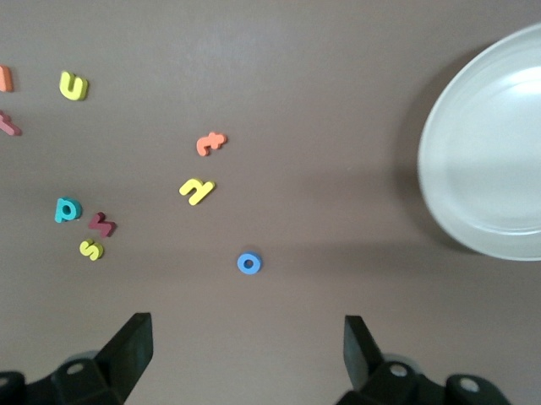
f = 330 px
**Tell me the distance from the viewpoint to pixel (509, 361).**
Roughly 0.354 m from the viewpoint.

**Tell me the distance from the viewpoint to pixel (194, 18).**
Roughly 0.305 m from the viewpoint.

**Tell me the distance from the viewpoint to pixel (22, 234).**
Roughly 0.401 m from the viewpoint.

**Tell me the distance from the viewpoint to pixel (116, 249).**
Roughly 0.387 m from the viewpoint.

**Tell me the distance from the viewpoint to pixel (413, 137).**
Roughly 0.305 m from the viewpoint.

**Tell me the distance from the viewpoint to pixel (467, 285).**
Roughly 0.337 m from the viewpoint.

